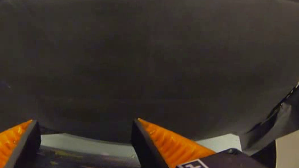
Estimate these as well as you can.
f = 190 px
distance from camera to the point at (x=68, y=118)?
The point at (x=68, y=118) sits about 23.6 in away.
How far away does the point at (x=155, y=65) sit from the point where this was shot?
It's about 17.7 in away.
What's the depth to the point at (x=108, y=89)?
I'd say 19.5 in.
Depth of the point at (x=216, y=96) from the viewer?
Its depth is about 22.2 in.
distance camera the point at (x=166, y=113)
The camera is 23.6 in from the point at (x=166, y=113).
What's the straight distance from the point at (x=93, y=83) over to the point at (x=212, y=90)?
Around 13.4 in.
